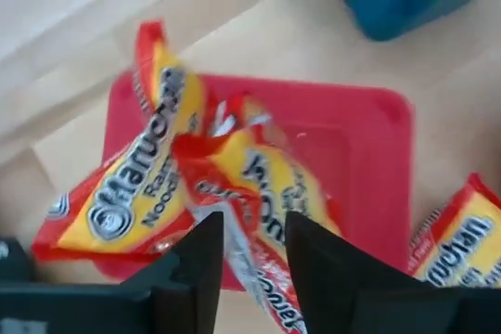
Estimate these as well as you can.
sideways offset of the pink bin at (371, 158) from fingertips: 97 millimetres to the right
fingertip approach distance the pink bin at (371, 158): 114 millimetres
